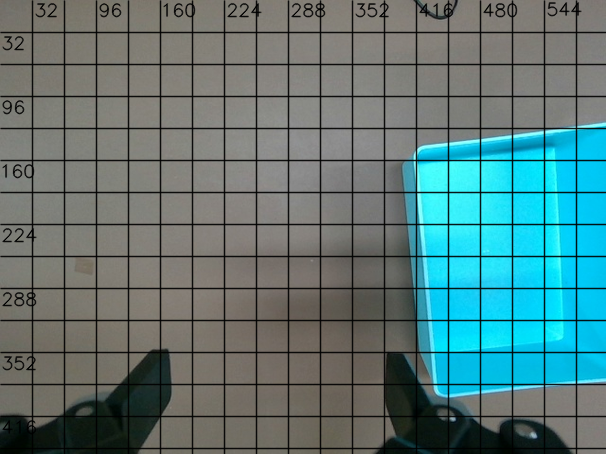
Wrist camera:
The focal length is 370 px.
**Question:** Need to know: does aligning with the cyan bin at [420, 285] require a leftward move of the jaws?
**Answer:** nope

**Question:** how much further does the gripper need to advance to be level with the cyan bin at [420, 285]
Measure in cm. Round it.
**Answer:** 31 cm

